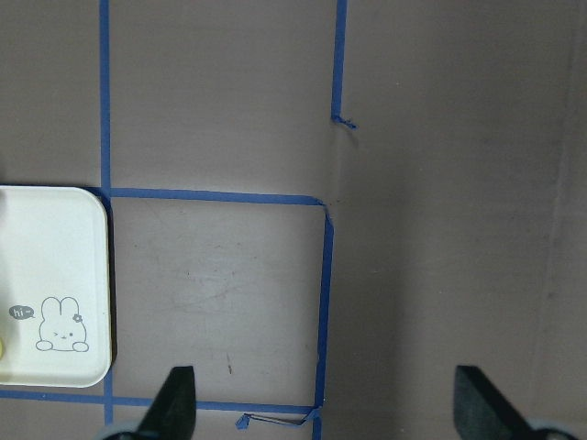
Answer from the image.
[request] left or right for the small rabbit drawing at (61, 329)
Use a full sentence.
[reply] To grasp the small rabbit drawing at (61, 329), the jaws have to slide left.
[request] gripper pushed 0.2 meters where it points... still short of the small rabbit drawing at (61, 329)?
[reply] Yes
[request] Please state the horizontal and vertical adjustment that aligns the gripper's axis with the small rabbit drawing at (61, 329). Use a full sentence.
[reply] Aligning the claw with the small rabbit drawing at (61, 329) in the gripper's frame takes 0.276 meters left and 0.098 meters down.
